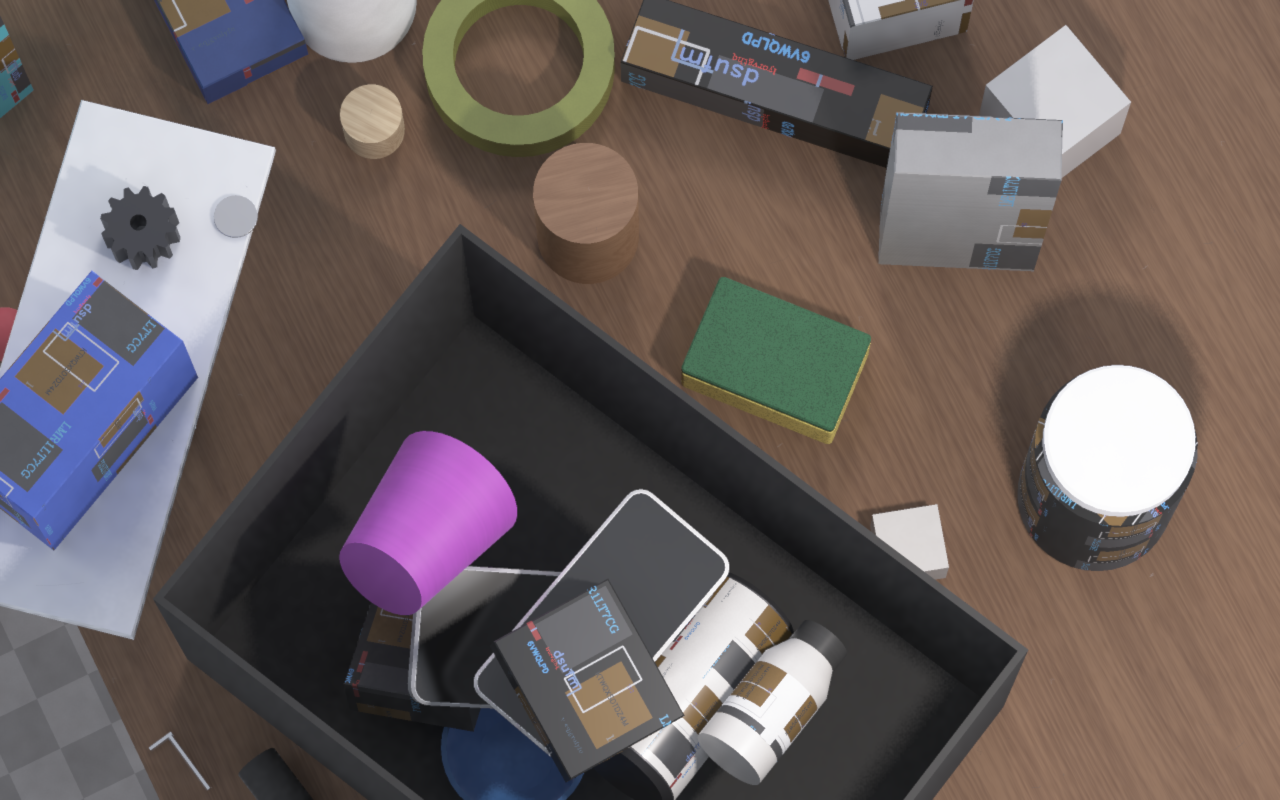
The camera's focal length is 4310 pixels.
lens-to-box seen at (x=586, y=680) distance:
2.28 m
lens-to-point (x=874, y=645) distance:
2.43 m
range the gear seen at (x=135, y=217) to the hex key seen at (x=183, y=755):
0.30 m
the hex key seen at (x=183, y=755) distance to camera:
2.41 m
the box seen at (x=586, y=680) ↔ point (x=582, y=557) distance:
0.07 m
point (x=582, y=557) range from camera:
2.32 m
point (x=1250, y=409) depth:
2.46 m
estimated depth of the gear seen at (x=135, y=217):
2.36 m
